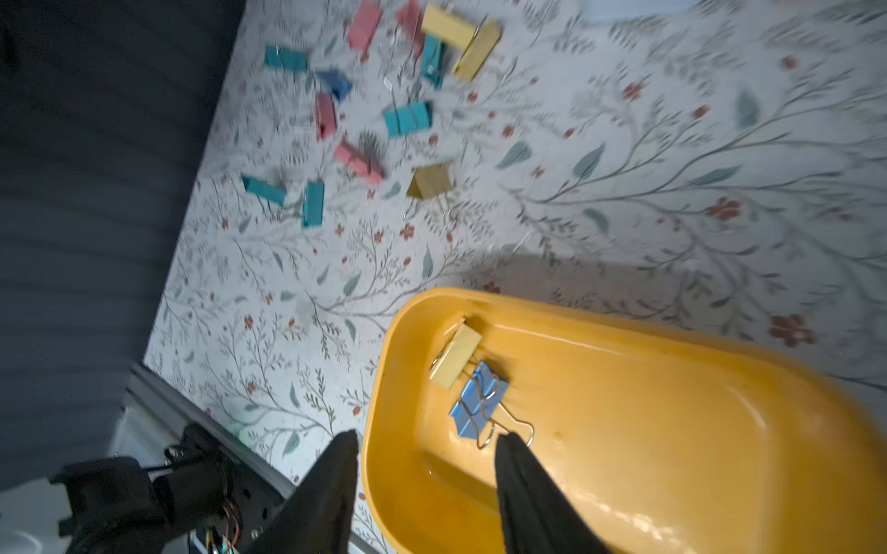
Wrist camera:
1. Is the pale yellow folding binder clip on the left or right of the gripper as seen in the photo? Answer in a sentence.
The answer is right.
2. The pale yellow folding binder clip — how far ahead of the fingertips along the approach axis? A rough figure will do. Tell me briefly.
133 mm more.
